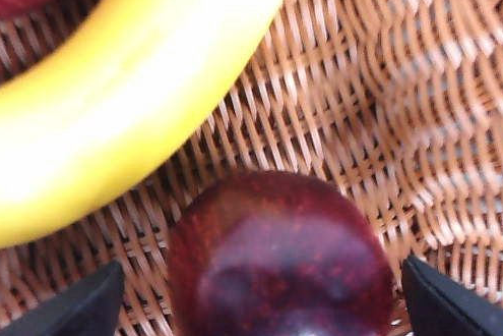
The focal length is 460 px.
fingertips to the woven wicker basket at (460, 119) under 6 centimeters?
no
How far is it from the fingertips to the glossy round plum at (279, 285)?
About 1.9 centimeters straight-line.
